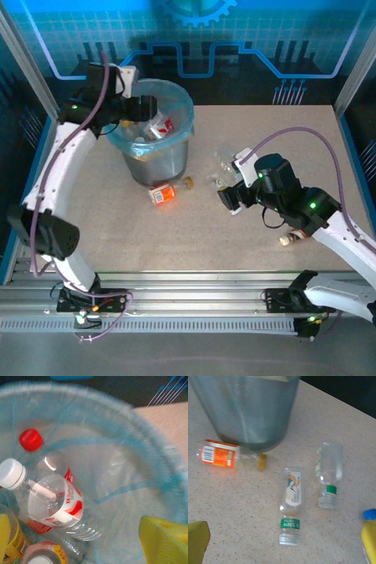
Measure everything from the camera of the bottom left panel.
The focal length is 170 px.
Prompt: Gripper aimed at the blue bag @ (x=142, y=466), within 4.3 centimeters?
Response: No

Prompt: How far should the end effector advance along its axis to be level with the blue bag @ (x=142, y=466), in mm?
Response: 116 millimeters

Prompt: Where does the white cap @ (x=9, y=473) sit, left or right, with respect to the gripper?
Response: Left

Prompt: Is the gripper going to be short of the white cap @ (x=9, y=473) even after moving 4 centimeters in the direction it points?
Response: Yes

